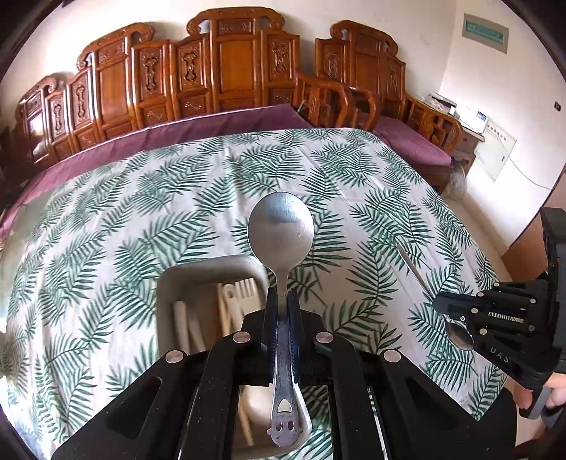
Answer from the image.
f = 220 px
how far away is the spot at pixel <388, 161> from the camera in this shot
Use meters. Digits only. 0.525
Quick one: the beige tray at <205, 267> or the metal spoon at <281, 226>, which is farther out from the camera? beige tray
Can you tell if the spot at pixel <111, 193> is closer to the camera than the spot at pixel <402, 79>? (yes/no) yes
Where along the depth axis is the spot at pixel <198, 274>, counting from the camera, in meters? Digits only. 0.239
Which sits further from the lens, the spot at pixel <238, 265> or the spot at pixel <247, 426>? spot at pixel <238, 265>
